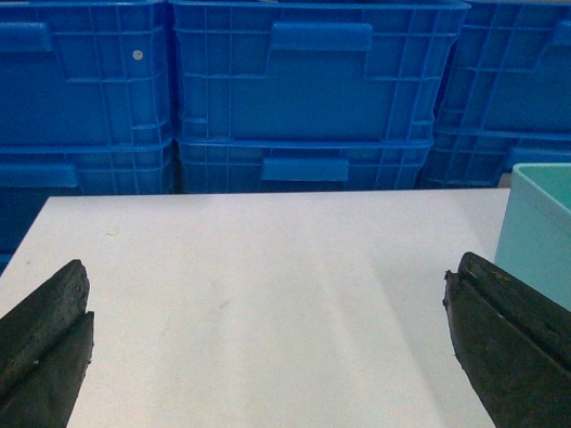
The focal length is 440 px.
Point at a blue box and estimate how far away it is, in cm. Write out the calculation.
Location: (340, 62)
Opposite edges: (178, 54), (446, 54)
Apparent size = 446 - 178 = 268 px
Real size: about 29.5 cm
Distance = focal length * real size / apparent size = 440 * 29.5 / 268 = 48.4 cm
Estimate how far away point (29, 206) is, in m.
0.532
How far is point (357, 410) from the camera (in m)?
0.290
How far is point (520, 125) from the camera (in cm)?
55.6
